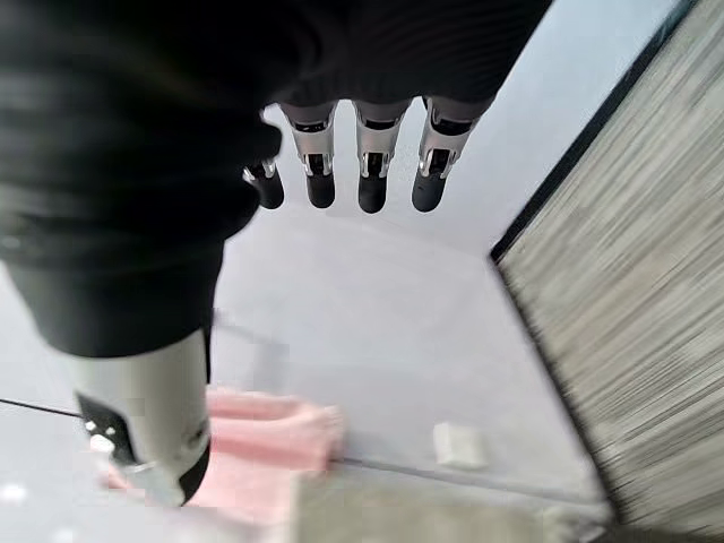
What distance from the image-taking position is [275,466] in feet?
1.904

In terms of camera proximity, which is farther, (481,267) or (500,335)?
(481,267)

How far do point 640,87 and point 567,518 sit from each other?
103.7 cm

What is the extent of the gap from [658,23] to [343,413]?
3.663 ft

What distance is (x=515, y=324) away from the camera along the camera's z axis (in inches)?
43.88

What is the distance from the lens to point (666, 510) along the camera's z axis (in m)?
0.639

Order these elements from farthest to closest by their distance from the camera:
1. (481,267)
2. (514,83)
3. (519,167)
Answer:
(481,267) > (519,167) > (514,83)

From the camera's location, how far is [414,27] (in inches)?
2.79

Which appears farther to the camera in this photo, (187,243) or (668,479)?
(668,479)

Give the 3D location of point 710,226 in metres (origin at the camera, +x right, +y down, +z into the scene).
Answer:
(0.706, -0.119, 0.680)

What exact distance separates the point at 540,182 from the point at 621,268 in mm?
366

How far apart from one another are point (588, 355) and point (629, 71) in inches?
27.53

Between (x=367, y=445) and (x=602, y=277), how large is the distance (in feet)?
2.382

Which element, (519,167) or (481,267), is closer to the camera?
(519,167)

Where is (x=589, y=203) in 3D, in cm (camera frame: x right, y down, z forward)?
(69.1, -24.2, 100.8)

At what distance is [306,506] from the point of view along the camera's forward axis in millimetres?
225

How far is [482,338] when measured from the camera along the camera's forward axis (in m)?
1.035

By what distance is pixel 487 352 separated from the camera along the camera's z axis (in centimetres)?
99.9

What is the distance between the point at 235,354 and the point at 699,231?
99.1cm

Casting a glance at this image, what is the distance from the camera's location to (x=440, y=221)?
48.31 inches

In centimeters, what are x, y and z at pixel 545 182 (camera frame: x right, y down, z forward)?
(62.1, -32.8, 110.6)

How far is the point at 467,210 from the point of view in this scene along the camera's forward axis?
3.898 ft

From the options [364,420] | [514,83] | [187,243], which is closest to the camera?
[187,243]
